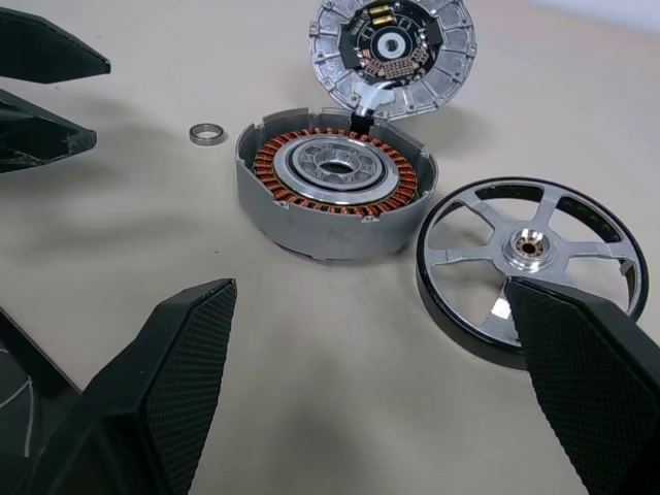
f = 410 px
the motor housing at <333, 197> distance to camera: 17.5 centimetres
farther from camera (the point at <583, 442> vs the spoked rotor at <531, 264>): The spoked rotor at <531, 264>
more distant: the point at <265, 401> or the point at <574, 393>: The point at <265, 401>
